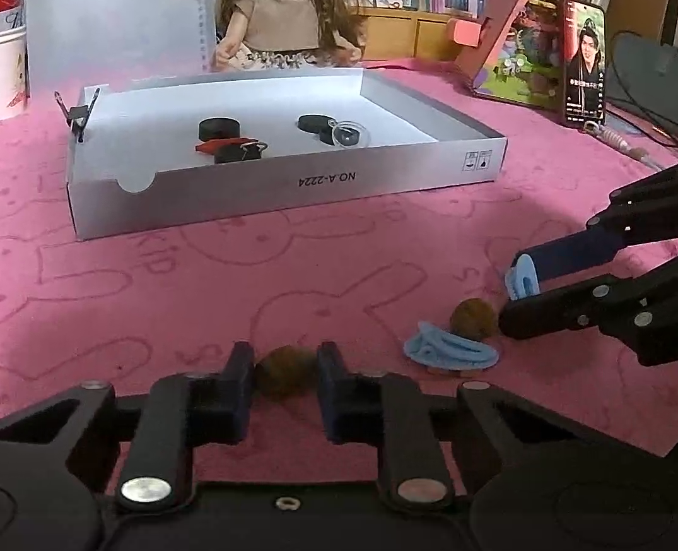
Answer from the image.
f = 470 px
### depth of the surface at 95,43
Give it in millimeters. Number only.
420

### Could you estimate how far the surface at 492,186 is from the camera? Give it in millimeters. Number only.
340

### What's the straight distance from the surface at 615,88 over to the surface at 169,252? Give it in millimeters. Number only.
778

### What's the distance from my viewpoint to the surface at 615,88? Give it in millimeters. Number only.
664

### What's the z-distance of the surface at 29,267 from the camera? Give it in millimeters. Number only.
204

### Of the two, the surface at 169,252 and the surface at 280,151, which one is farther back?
surface at 280,151

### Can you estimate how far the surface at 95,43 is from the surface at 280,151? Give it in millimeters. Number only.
282

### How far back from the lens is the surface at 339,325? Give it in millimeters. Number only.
203

